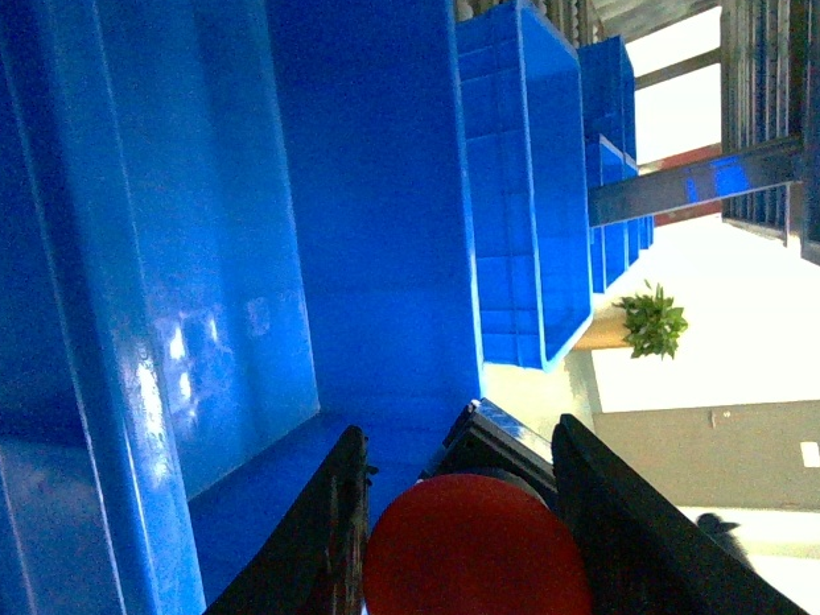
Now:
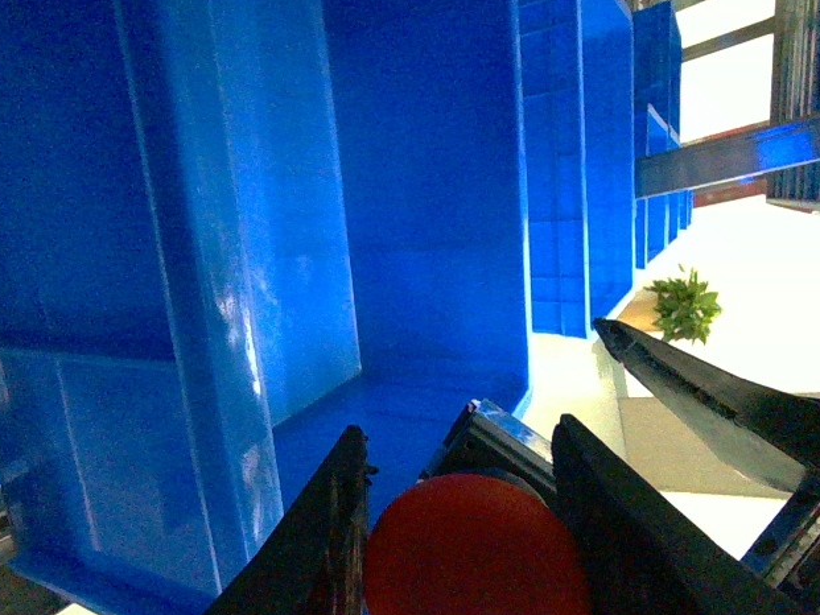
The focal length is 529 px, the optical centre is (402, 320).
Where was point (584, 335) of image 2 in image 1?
[540, 366]
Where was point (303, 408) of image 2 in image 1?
[260, 451]
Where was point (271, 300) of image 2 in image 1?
[223, 348]
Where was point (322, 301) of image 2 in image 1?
[279, 344]
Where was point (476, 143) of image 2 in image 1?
[422, 188]
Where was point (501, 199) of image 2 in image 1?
[448, 242]
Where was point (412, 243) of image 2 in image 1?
[366, 285]
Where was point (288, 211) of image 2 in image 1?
[241, 259]
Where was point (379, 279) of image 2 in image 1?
[335, 319]
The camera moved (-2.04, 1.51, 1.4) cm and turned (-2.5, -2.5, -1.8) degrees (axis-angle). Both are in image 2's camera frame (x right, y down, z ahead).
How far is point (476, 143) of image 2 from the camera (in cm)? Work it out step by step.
Match in image 1: (422, 188)
Lens distortion: small
With the camera's turn undone = (422, 188) rotated by (2.5, 2.5, 1.8) degrees = (450, 164)
Shift in x = 450 − 476 = -26 px
Pixels from centre = 450 − 402 = 48 px
Depth = (focal length × move right − pixels from centre × move ahead) / shift = (529 × (-2.04) − 48 × 1.4) / (-26) = (-1079.16 − 67.2) / (-26) = -1146.36 / (-26) = 44.1 cm
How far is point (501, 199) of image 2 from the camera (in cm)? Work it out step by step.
Match in image 1: (448, 242)
Lens distortion: small
With the camera's turn undone = (448, 242) rotated by (2.5, 2.5, 1.8) degrees = (475, 220)
Shift in x = 475 − 501 = -26 px
Pixels from centre = 475 − 402 = 73 px
Depth = (focal length × move right − pixels from centre × move ahead) / shift = (529 × (-2.04) − 73 × 1.4) / (-26) = (-1079.16 − 102.2) / (-26) = -1181.36 / (-26) = 45.4 cm
